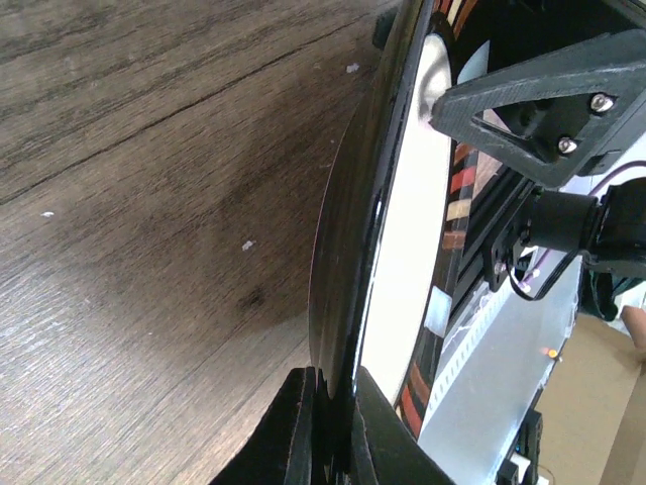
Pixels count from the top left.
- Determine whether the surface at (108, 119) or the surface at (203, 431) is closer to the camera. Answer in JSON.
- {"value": "surface at (108, 119)"}
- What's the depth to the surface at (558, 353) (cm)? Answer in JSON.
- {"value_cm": 82.2}
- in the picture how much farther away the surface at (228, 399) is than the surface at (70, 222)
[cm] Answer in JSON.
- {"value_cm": 6.8}
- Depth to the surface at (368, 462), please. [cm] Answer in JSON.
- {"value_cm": 5.7}
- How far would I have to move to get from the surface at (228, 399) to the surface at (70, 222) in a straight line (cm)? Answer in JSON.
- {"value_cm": 11.3}
